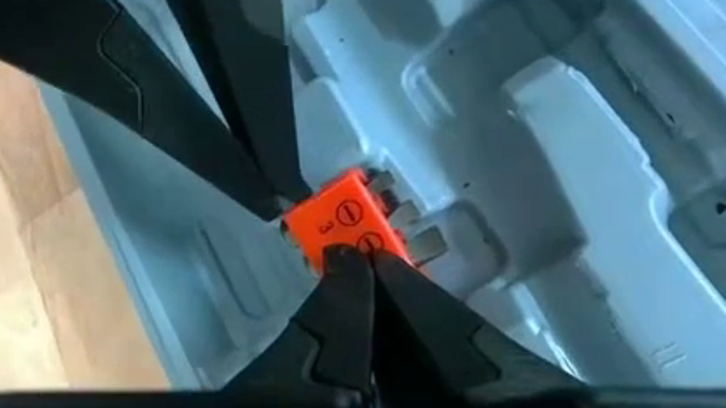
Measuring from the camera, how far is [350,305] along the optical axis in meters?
0.08

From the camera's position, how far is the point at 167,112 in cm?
8.8

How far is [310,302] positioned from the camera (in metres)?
0.08

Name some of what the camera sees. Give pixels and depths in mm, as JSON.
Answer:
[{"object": "small orange block", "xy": [347, 219], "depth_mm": 112}]

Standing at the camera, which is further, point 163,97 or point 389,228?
point 389,228

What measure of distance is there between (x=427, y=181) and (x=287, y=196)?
0.03 meters

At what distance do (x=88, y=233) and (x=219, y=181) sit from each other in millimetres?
67

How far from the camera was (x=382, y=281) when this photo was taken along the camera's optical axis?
0.293ft

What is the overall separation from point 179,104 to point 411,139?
48 millimetres

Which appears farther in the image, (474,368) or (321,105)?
(321,105)

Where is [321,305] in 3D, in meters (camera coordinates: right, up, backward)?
(-0.006, -0.014, -0.079)

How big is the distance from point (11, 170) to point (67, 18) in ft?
0.36

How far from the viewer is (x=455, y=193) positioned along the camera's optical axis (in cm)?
11.4

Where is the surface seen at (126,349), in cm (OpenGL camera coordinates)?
(-6.1, -3.7, -14.2)

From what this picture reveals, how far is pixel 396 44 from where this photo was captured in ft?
0.40

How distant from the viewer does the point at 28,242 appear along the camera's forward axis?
0.15 metres

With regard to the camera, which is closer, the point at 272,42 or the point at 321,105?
the point at 272,42

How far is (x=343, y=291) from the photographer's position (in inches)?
3.32
